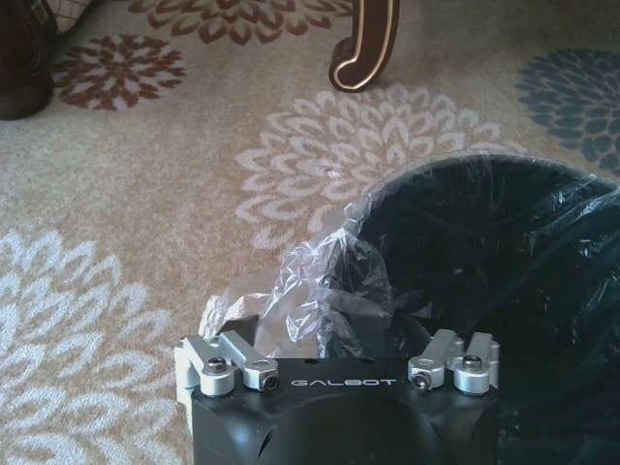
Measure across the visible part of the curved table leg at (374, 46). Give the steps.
Physical span ≈ 6.9 cm
Edges: (349, 38), (390, 52)
Span in pixels = sqrt((390 - 349)^2 + (52 - 38)^2) = 43 px
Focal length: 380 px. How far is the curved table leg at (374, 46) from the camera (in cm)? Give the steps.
Depth = focal length * physical span / span in pixels = 380 * 6.9 / 43 = 61.0 cm
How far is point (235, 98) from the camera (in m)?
0.64
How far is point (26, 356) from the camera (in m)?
0.39
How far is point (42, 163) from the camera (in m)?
0.54
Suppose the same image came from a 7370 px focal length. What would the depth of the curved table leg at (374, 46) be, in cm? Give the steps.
Depth = focal length * physical span / span in pixels = 7370 * 6.9 / 43 = 1182.6 cm
